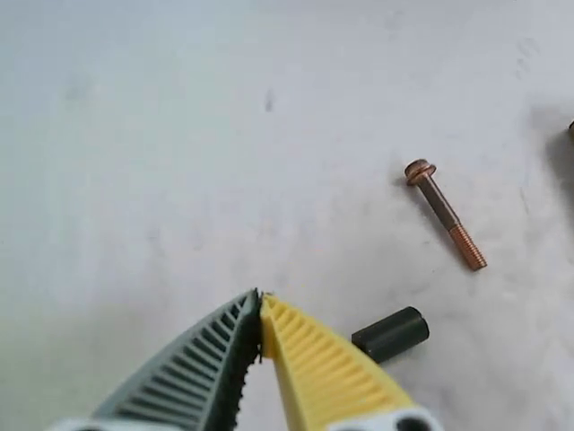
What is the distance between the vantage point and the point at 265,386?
20.3 cm

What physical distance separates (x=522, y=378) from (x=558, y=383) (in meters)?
0.02

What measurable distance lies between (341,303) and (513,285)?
3.93 inches

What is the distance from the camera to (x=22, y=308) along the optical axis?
0.23 m

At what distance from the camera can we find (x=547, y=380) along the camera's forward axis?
0.21 metres

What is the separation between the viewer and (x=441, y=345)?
21.5 cm

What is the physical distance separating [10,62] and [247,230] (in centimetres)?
25.6

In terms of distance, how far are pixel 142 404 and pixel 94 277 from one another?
0.559 feet

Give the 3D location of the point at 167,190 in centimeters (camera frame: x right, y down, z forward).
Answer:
(-7.9, -1.7, 26.3)

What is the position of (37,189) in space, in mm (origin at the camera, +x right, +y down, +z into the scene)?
(-164, -19, 265)

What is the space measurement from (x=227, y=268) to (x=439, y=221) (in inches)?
5.27

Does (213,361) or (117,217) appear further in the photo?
(117,217)

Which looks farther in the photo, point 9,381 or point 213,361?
point 9,381

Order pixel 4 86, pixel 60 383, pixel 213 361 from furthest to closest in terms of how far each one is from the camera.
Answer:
pixel 4 86
pixel 60 383
pixel 213 361

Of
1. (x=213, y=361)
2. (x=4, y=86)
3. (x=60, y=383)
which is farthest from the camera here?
(x=4, y=86)

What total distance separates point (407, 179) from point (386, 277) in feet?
0.23

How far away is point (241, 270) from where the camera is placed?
235 millimetres

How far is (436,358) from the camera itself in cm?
21.2

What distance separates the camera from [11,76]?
1.050 ft

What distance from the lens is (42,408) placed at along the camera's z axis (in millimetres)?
200

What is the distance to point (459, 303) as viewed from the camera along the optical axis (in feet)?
0.74

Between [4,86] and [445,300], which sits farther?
[4,86]

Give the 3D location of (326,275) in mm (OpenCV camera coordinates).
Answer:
(22, 33, 235)
